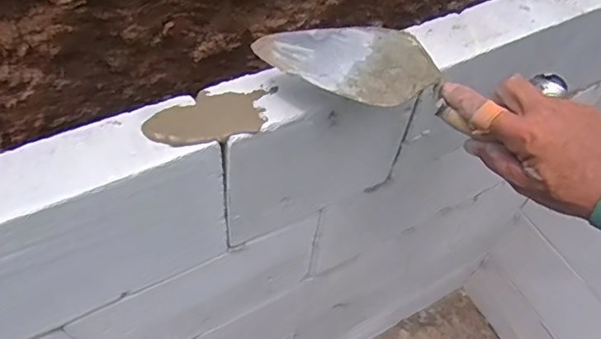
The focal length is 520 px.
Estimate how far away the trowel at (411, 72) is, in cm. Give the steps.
Opposite edges: (252, 44), (566, 94)
True size ≈ 28.4 cm
Size in the image = √((566 - 252)² + (94 - 44)²) = 318 px
Depth = focal length · true size / size in the image = 520 · 28.4 / 318 = 46.4 cm
